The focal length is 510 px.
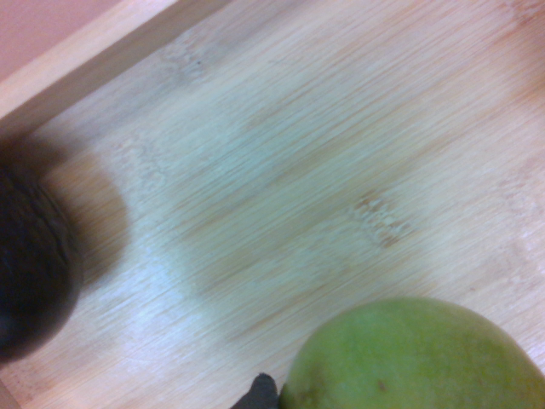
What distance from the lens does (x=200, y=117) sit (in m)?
0.13

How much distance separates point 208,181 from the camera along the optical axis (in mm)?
129

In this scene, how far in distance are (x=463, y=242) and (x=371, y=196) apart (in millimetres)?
27

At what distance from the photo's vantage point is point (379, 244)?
0.13 metres

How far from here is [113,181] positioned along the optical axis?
129mm

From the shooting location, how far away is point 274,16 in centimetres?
12.1

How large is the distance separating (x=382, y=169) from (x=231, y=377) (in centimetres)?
6.8

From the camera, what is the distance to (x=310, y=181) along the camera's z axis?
0.426ft

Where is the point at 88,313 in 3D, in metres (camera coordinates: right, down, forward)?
(-0.048, 0.029, 0.135)

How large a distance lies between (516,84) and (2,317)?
127 mm

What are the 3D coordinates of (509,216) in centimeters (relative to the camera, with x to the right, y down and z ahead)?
(6.0, 0.4, 13.2)

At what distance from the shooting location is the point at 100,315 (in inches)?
5.30

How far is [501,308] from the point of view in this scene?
0.446 feet
